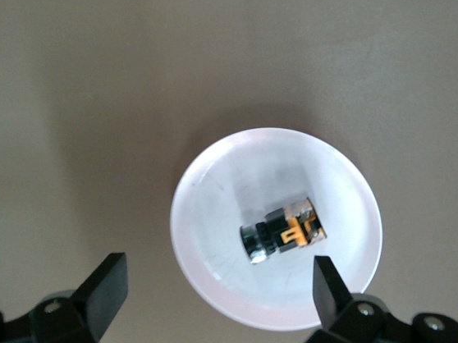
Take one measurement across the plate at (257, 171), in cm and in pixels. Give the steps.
Physical size ≈ 18.5 cm
Edges: (194, 287), (355, 167)
Size in the image = √((355 − 194)² + (287 − 167)²) = 201 px
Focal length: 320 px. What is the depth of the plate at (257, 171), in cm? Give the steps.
Depth = focal length × physical size / size in the image = 320 × 18.5 / 201 = 29.5 cm
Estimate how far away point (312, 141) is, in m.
0.27
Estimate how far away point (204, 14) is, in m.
0.28
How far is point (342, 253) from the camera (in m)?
0.28
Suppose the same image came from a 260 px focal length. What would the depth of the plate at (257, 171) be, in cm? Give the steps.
Depth = focal length × physical size / size in the image = 260 × 18.5 / 201 = 23.9 cm
